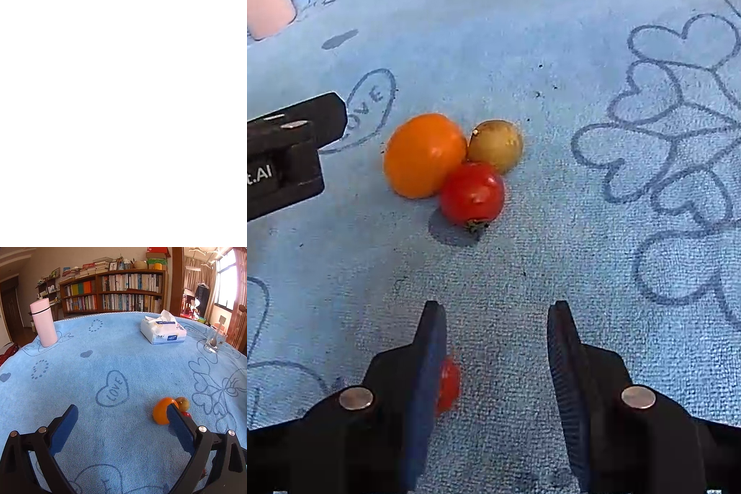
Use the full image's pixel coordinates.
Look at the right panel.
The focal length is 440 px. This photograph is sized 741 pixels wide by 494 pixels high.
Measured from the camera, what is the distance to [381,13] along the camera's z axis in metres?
0.36

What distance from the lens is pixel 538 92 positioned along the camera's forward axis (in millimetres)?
238

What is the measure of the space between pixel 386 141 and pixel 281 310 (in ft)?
0.37

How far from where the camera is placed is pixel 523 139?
219mm

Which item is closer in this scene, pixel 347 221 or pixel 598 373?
pixel 598 373

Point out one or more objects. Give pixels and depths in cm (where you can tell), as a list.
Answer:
- yellow-brown fruit (496, 145): 19.4 cm
- small red fruit (452, 385)
- red tomato (473, 194): 18.3 cm

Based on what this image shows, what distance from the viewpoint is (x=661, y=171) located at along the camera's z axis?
0.610 ft

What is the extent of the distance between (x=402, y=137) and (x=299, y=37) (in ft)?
0.92

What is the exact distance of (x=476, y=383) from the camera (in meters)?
0.15

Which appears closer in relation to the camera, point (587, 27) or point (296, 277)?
point (296, 277)

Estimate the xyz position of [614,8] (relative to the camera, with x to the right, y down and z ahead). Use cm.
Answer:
(8.5, -16.4, 26.8)

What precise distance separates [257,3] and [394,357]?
490 mm

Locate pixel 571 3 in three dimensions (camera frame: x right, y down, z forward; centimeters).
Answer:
(5.7, -17.6, 28.4)

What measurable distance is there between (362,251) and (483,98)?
113 millimetres

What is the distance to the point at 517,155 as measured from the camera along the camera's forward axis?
0.653 ft

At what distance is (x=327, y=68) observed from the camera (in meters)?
0.31

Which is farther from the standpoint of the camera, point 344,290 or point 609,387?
point 344,290

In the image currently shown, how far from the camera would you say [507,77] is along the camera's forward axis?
9.90 inches
